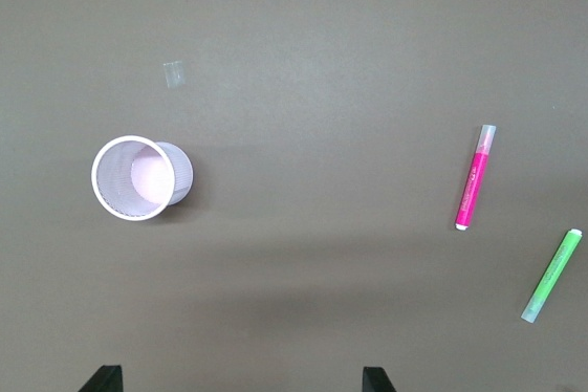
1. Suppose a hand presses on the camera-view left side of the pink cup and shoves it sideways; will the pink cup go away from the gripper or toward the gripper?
Toward the gripper
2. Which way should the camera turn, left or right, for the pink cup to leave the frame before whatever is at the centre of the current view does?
Right
